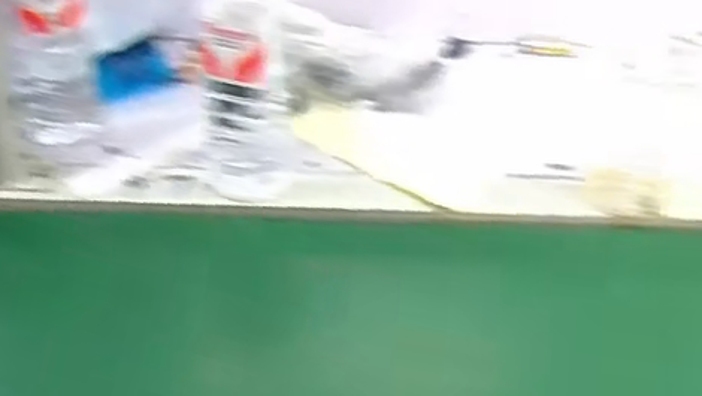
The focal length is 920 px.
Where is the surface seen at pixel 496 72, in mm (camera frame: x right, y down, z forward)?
(133, -116, 867)

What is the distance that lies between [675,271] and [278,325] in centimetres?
37.0

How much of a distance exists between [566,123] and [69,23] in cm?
43.5

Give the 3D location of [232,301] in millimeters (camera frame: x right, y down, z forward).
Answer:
(-96, 83, 730)

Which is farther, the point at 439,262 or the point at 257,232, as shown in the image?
the point at 439,262

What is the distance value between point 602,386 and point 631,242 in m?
0.132

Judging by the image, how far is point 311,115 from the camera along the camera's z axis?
781 mm

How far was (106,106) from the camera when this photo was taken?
786 millimetres

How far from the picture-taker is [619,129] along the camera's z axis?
823 mm

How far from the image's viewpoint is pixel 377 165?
2.461 ft

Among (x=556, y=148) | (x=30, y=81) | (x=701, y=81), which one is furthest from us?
(x=701, y=81)

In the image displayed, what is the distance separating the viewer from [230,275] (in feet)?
2.403

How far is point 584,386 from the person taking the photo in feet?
2.790

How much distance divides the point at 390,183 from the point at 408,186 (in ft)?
0.047

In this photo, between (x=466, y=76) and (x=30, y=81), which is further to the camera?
(x=466, y=76)

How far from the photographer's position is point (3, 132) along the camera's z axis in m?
0.703

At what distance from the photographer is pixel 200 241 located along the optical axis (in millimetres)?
722

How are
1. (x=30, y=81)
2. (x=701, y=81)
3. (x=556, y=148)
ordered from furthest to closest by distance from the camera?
(x=701, y=81), (x=556, y=148), (x=30, y=81)

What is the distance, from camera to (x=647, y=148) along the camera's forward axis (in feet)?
2.603

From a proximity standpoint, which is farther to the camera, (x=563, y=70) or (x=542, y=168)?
(x=563, y=70)

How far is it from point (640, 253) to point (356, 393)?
0.293 meters

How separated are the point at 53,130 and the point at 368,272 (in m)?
0.296

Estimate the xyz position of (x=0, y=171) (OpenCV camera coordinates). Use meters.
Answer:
(-0.279, -0.022, 0.709)
